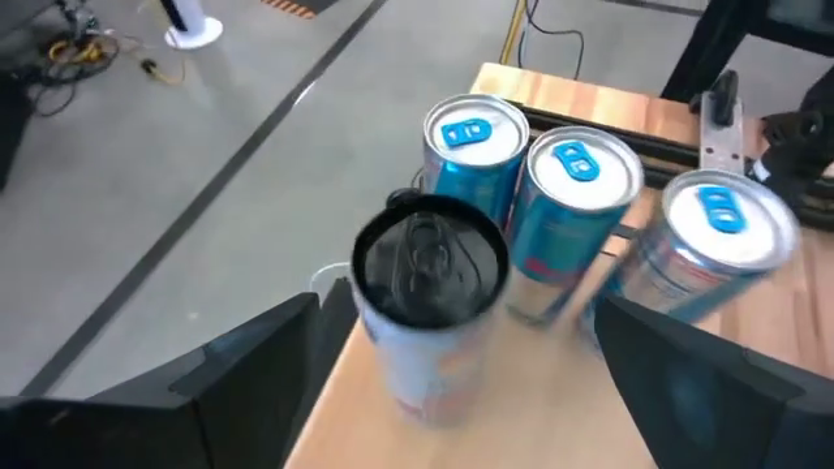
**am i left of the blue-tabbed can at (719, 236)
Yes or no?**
yes

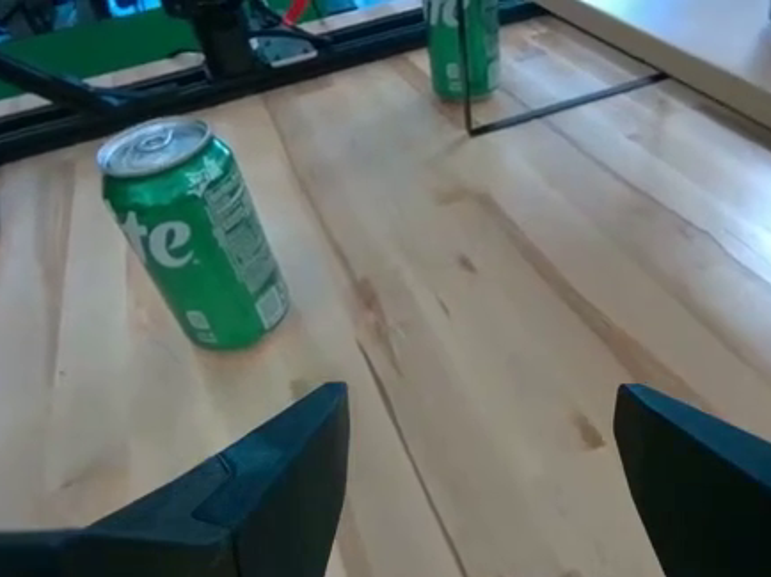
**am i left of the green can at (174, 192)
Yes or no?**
no

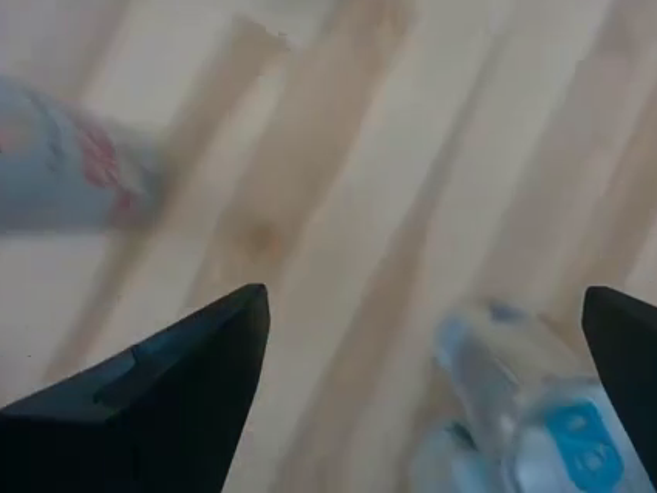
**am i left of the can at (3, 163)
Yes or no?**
no

